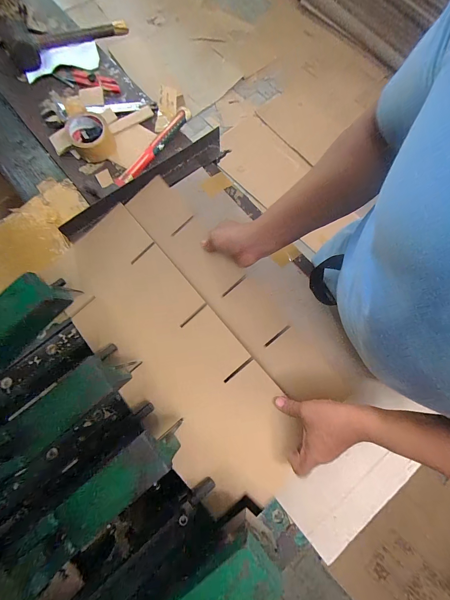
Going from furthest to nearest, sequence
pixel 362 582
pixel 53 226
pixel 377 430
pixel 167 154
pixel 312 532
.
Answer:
pixel 362 582
pixel 167 154
pixel 53 226
pixel 312 532
pixel 377 430

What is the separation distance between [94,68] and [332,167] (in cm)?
76.5

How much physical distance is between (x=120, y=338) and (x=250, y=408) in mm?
397

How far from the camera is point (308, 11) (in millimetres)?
1667

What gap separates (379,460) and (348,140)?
21.83 inches

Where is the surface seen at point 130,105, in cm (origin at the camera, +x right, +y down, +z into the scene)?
(-24.7, -50.8, 67.3)

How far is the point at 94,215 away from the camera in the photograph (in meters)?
0.544

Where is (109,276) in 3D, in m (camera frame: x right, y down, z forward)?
(-0.295, -0.061, 0.661)

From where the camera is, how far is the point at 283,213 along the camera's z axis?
0.432 m

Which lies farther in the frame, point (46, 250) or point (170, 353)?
point (170, 353)

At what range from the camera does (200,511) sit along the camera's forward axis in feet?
1.447

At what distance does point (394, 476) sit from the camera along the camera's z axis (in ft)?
1.564

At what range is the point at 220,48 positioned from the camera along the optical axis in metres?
2.109

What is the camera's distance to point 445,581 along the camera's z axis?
1.190 metres

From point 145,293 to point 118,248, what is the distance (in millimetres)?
141

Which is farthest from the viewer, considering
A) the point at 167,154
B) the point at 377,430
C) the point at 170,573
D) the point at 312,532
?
the point at 167,154

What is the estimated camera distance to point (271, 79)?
204.5cm

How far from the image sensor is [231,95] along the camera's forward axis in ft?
6.081

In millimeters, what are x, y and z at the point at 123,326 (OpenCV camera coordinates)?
(-276, 72, 701)

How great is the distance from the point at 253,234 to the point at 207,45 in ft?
8.184

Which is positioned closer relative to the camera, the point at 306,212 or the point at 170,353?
the point at 306,212

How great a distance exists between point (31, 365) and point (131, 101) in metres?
0.688

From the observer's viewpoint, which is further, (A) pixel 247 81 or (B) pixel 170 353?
(A) pixel 247 81
